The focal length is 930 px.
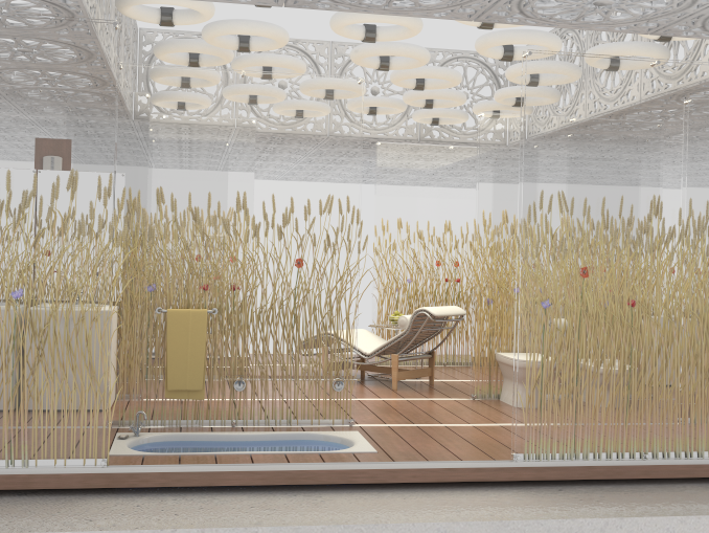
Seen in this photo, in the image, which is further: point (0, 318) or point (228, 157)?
point (228, 157)

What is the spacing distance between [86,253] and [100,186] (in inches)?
15.7

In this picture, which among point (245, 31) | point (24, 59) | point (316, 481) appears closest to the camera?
point (24, 59)

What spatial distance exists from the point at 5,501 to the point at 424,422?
10.4ft

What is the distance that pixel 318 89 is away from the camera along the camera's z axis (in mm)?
6863

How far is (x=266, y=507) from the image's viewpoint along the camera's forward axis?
5291 millimetres

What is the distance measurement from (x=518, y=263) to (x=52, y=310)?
2.86 meters

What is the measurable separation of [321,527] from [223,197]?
2716 mm

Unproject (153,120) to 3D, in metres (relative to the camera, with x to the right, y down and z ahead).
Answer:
(-1.45, -1.04, 6.66)

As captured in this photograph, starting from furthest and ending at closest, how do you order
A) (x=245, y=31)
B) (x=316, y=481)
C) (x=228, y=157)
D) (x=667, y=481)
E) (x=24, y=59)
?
1. (x=245, y=31)
2. (x=228, y=157)
3. (x=667, y=481)
4. (x=316, y=481)
5. (x=24, y=59)

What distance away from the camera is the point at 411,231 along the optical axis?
10.9 meters

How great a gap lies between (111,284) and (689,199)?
3.70 m

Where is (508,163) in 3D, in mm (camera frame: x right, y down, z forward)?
(1406, -935, 8442)

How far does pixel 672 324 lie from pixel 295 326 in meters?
2.64

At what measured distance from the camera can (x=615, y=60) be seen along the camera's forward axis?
5.94m

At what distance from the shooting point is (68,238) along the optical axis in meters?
5.36

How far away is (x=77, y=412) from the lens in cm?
539

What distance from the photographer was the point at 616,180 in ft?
19.5

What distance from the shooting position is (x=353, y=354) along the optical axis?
6.95 meters

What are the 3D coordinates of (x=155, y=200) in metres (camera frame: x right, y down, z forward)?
(-1.43, -0.47, 6.67)

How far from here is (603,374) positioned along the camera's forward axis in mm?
5965

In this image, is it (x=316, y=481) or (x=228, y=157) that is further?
(x=228, y=157)

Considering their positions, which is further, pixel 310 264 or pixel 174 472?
pixel 310 264
